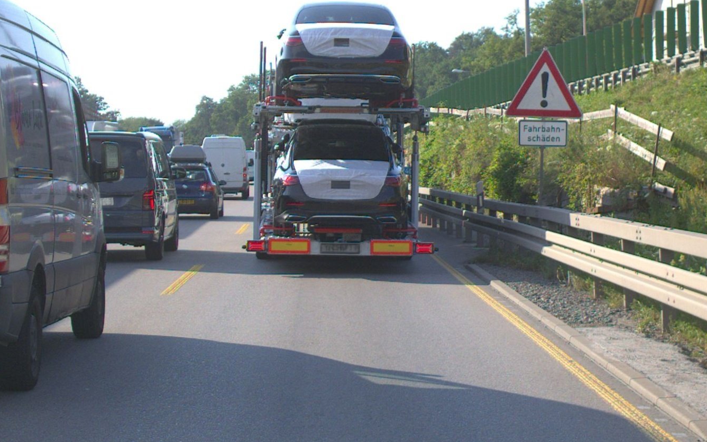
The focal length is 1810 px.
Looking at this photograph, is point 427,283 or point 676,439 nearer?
point 676,439

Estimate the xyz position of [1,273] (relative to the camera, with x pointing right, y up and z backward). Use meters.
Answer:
(-2.01, -0.30, -10.35)

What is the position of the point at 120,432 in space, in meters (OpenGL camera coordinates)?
(-1.30, -1.18, -10.14)

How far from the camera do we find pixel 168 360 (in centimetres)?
1380

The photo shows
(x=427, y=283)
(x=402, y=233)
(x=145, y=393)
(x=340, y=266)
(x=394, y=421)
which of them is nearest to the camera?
(x=394, y=421)

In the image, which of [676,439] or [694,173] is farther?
[694,173]

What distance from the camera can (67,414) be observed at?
10993mm

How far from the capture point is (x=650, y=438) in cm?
1006

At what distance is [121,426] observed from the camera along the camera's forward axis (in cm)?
1042

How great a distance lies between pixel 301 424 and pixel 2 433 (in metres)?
1.73

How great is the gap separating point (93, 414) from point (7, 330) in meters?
0.89

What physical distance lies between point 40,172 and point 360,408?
8.63ft

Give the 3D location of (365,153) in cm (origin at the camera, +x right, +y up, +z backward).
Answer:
(16, 90, -2407)

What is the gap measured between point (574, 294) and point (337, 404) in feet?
30.5

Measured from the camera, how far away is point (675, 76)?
43.4 metres

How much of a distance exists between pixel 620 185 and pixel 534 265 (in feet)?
19.5

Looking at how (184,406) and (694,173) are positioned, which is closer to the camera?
(184,406)

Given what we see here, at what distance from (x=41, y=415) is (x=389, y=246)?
13434 millimetres

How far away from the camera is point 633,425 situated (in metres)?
10.7

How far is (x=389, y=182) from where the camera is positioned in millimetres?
23838

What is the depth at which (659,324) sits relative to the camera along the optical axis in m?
15.9

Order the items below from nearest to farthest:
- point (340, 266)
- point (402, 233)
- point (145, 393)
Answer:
1. point (145, 393)
2. point (402, 233)
3. point (340, 266)

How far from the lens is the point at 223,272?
81.1 ft
